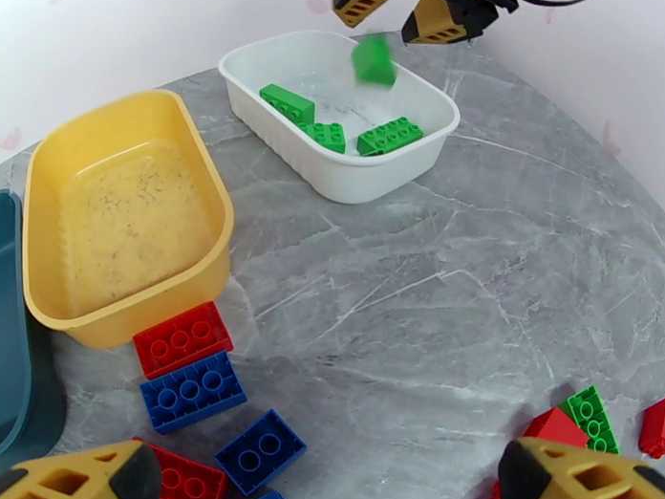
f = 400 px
Suppose the dark teal tray at pixel (12, 393) gets bumped leftward in the photo. Does that move it toward the centre?
A) yes
B) no
B)
If the gripper moved sideways into the blue brick at pixel (267, 447), which side of the gripper, left or right, would trail behind the contact, as the camera sees it?
A) left
B) right
B)
Sliding the yellow container at pixel (129, 213) straight sideways out of the frame, which way is the shorter trip, right or left?
A) right
B) left
B)
